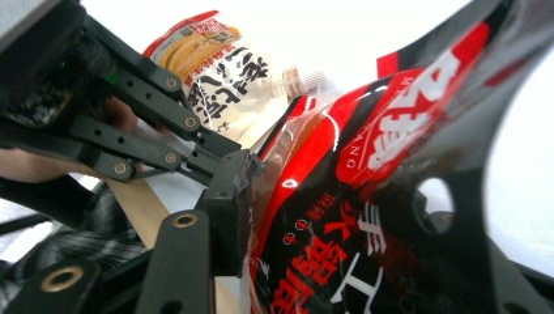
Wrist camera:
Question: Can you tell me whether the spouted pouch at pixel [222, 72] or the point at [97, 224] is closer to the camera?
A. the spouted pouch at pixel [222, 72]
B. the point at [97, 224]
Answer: A.

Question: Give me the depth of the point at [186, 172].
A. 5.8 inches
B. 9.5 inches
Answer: A.

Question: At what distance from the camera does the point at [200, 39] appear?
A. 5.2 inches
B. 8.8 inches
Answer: B.

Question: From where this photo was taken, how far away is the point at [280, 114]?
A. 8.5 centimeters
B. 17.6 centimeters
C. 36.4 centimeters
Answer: B.

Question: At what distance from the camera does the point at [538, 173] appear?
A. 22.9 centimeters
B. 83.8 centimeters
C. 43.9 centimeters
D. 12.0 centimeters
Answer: D.

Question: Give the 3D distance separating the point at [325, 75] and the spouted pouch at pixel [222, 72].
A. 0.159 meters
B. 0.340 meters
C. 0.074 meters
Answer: C.

